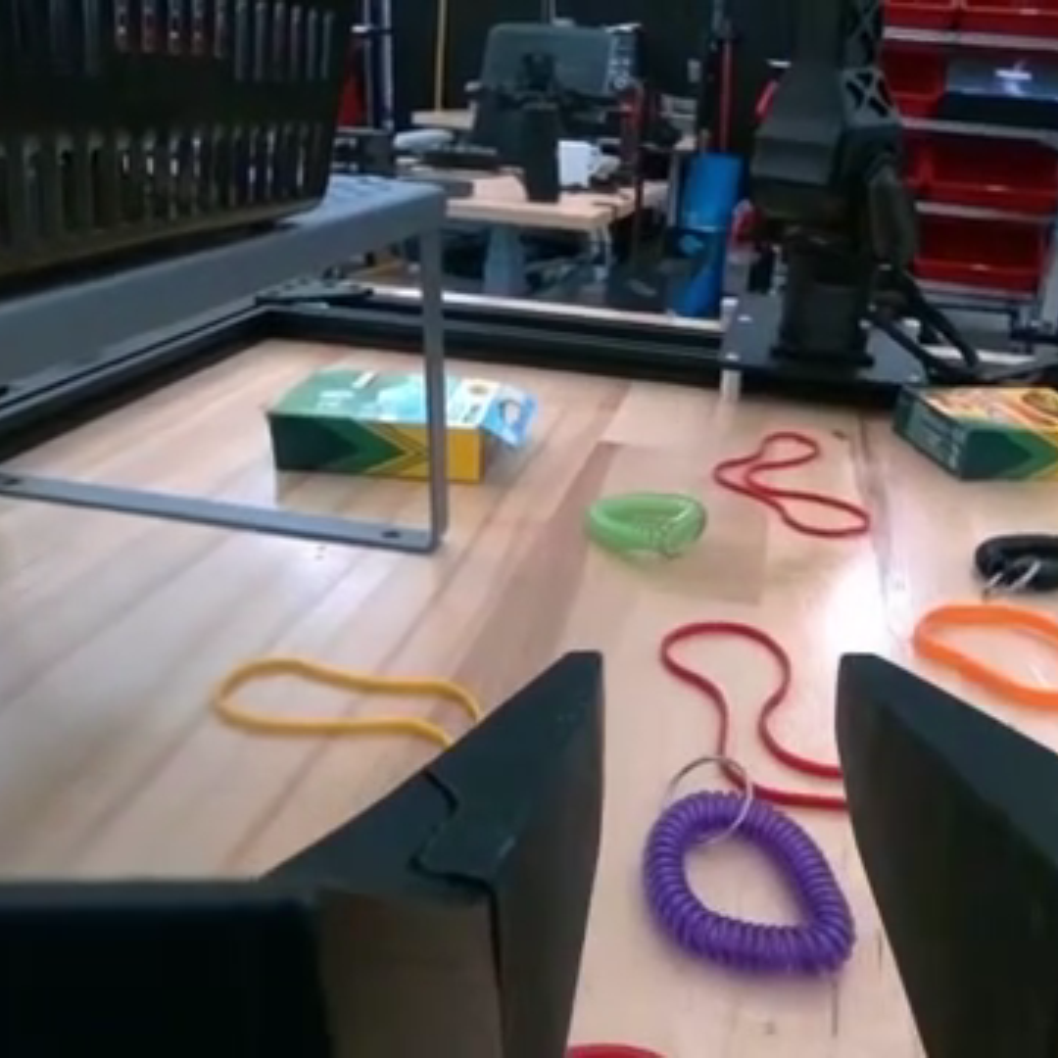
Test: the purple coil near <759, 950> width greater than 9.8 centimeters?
No
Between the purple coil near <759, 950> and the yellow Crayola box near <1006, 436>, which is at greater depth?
yellow Crayola box
